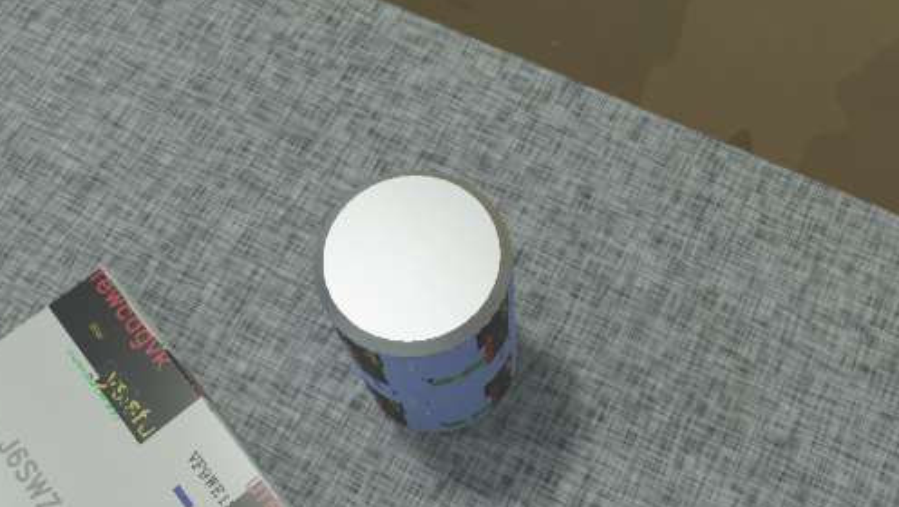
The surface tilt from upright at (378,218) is 90 deg.
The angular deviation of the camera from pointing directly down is 22 deg.
